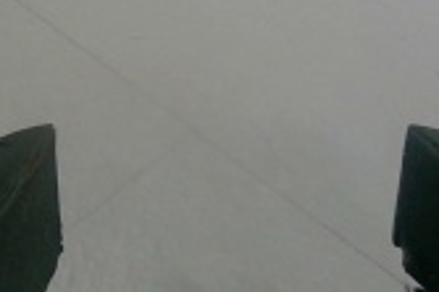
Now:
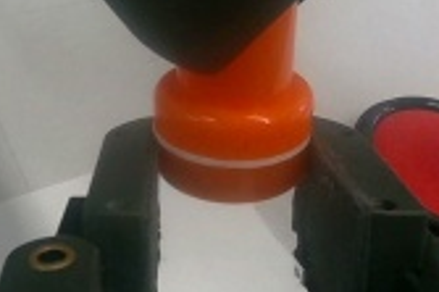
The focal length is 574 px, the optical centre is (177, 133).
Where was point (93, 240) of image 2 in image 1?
on the gripper
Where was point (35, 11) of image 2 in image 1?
out of view
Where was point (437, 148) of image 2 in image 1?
out of view
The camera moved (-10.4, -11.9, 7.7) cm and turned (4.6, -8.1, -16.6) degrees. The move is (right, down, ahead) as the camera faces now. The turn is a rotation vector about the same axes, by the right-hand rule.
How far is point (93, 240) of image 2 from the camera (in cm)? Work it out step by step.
Same point in image 1: it moves with the camera, so can't triangulate
Depth by eye ≈ 7.3 cm
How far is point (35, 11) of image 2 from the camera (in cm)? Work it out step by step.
Same point in image 1: out of view, so can't triangulate
Depth by eye ≈ 24.4 cm
